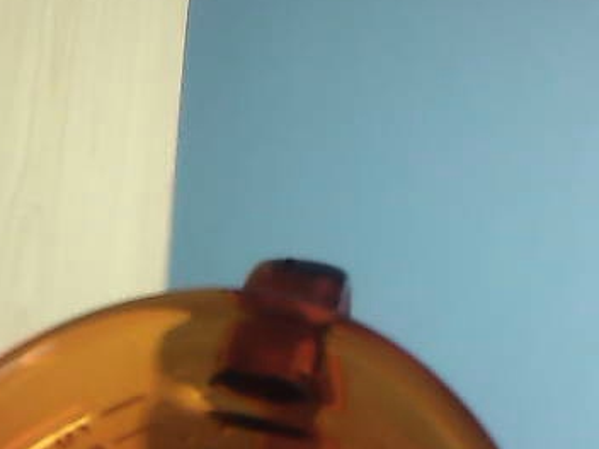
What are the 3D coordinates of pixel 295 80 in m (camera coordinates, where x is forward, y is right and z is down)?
(0.675, -0.004, -0.127)

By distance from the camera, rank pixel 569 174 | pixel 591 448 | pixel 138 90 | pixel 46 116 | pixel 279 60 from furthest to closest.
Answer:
pixel 279 60 → pixel 138 90 → pixel 569 174 → pixel 591 448 → pixel 46 116

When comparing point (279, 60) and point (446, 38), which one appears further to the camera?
point (279, 60)

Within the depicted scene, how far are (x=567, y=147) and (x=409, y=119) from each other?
12.6cm

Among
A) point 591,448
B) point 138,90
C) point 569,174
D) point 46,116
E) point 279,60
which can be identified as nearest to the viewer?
point 46,116

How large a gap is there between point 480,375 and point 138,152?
0.32 meters

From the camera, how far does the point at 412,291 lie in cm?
60.6

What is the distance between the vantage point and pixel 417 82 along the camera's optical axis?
640 millimetres

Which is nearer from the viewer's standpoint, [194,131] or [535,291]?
[535,291]

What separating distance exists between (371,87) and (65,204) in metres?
0.27

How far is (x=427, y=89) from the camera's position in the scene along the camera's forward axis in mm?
636

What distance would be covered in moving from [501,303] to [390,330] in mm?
87

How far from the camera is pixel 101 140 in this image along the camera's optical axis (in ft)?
1.87

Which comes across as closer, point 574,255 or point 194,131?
point 574,255

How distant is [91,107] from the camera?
1.832ft

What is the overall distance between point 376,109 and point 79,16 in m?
0.25

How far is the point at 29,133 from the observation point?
48.8 centimetres

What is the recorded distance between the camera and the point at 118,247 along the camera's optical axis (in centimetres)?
59.3

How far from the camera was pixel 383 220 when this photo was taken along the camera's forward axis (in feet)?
2.05

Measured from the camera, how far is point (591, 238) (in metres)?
0.57

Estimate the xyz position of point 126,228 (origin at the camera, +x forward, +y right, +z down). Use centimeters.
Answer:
(60.5, -13.4, 0.3)

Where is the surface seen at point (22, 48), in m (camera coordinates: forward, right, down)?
(0.483, -0.173, -0.110)

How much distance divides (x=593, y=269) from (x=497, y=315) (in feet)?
0.25
